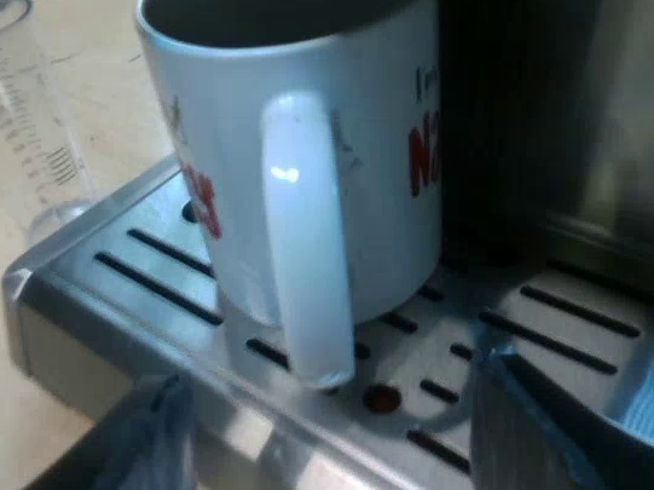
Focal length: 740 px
Question: In this photo, which way must the drip tray located at column 116, row 301 travel vertically to reach the white handle: up or down?
Answer: Up

Question: Reply with right or left: which side of the mug is the drip tray located at column 116, row 301 on in the image?
Answer: Left

Question: Pretend the robot grabs the drip tray located at column 116, row 301 and brings it to the espresso machine located at column 568, row 270. Does the gripper carry it left or right in the frame?
Answer: Right

